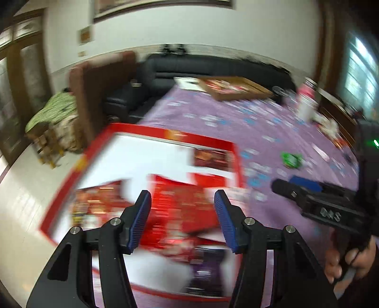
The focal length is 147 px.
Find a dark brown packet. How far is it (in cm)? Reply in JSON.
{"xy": [211, 159], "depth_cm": 25.9}
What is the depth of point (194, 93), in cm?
54.4
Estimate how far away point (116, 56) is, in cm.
113.3
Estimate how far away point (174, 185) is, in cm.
19.3
